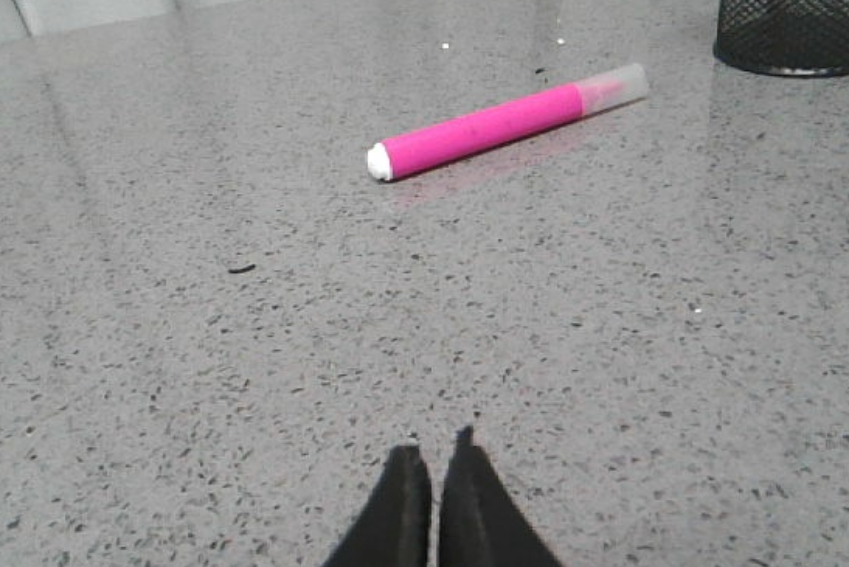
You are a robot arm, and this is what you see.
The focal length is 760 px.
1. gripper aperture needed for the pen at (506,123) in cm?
1.6 centimetres.
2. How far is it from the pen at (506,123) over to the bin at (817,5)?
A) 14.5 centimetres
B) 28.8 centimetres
A)
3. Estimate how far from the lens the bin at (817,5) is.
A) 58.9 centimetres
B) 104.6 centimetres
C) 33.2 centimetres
C)
